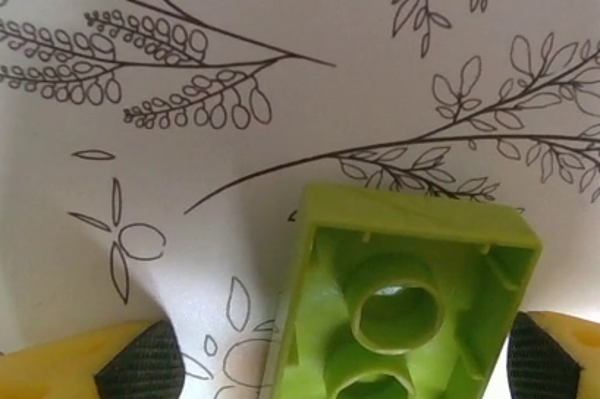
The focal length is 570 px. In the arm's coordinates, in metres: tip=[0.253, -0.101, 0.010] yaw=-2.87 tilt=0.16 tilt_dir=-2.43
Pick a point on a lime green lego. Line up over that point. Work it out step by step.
Lime green lego: pixel (407, 286)
Where the gripper would land: (340, 339)
Offset right in the picture ≈ 0.009 m
Offset up in the picture ≈ 0.016 m
Picture right, in the arm's axes = (cos(yaw), sin(yaw)) = (cos(-2.87), sin(-2.87)) = (-0.963, -0.268)
Picture up, in the arm's axes = (-sin(yaw), cos(yaw)) = (0.268, -0.963)
Move = offset right × picture right + offset up × picture up = 0.009 × (-0.963, -0.268) + 0.016 × (0.268, -0.963) = (-0.004, -0.018) m
Target = tip + move = (0.253, -0.101) + (-0.004, -0.018) = (0.249, -0.119) m
Length of the move = √((-0.004)² + (-0.018)²) = 0.018 m
Lined up before the move (within 0.02 m)? 0.018 < 0.02, so yes
